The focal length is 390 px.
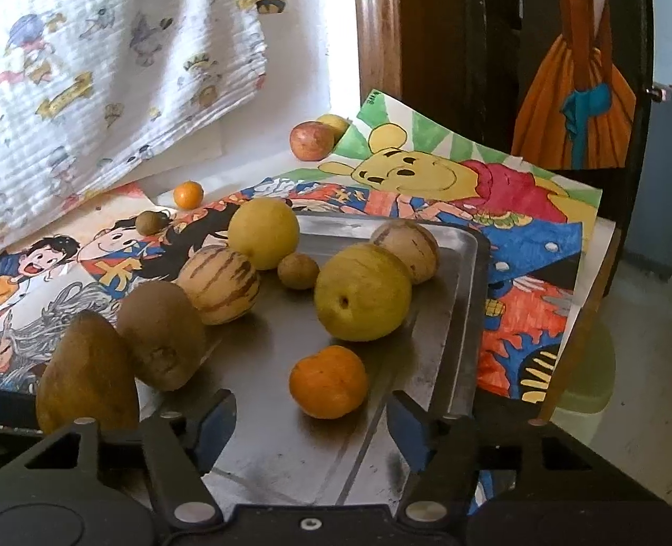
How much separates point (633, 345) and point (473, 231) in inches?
49.15

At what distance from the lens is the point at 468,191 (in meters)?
0.455

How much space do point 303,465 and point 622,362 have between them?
1.314 metres

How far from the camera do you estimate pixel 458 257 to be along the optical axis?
0.296 metres

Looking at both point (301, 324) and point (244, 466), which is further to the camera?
point (301, 324)

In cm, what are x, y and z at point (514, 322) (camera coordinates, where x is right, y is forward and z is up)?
(11.5, 23.4, -3.0)

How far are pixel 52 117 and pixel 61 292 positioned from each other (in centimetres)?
20.2

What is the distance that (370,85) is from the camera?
22.90 inches

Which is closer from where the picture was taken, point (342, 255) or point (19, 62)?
point (342, 255)

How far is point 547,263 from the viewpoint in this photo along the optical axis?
0.278 m

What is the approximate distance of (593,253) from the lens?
1.086 ft

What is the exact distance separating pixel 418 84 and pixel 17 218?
601mm

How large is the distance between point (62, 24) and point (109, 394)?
397 millimetres

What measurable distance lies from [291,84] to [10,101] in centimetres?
41.8

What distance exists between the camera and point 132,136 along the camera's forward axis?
415 mm

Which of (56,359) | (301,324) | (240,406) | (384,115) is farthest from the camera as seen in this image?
(384,115)

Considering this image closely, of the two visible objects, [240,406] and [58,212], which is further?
[58,212]

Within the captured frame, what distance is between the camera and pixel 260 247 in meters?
0.285

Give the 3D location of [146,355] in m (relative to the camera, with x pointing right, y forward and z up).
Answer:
(-0.093, 0.175, -0.039)

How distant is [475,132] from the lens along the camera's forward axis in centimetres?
73.6

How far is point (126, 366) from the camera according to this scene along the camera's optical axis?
16.8 centimetres

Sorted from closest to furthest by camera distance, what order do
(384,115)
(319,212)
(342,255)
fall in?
(342,255)
(319,212)
(384,115)

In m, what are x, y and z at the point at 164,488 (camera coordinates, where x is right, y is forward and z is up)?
(-0.029, 0.056, -0.037)
